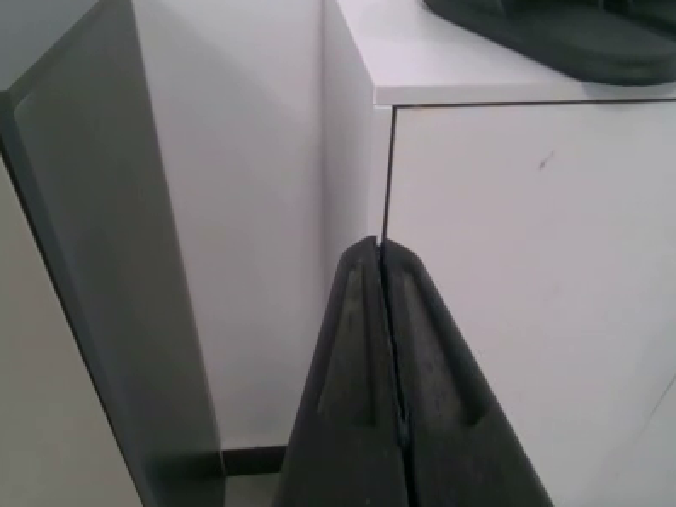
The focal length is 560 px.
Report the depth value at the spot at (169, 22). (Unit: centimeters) 53.8 cm.
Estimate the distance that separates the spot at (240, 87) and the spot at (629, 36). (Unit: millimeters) 378 mm.
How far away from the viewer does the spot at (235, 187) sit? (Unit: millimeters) 649 mm.
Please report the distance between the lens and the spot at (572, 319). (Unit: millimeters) 436 mm.
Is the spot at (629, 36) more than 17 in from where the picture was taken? No.
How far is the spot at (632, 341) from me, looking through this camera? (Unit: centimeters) 45.1 cm.
